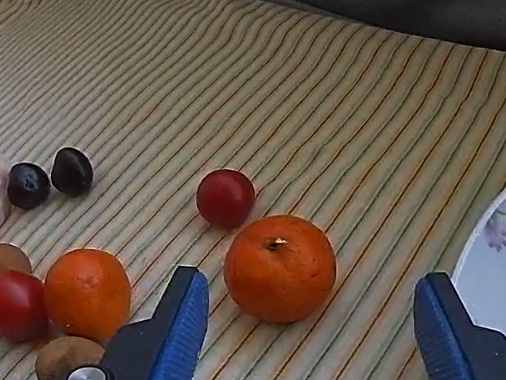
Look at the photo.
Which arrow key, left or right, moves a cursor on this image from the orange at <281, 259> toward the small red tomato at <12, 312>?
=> Left
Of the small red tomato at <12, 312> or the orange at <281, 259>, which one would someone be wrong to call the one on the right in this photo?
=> The small red tomato
